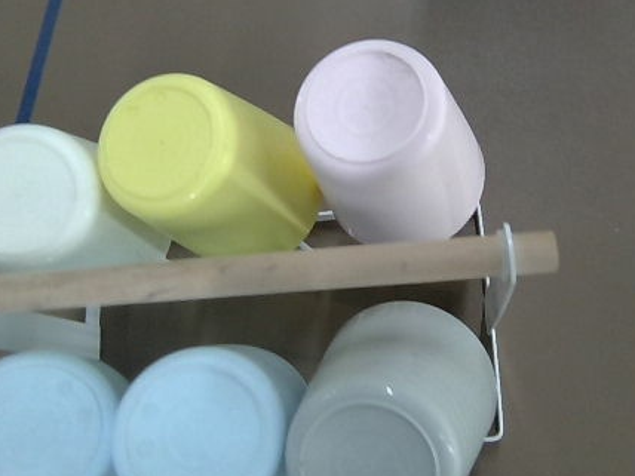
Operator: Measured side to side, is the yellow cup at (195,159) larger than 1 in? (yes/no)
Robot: Yes
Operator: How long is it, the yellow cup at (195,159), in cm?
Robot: Looks like 9.9 cm.
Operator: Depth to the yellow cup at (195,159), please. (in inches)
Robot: Its depth is about 9.8 in.
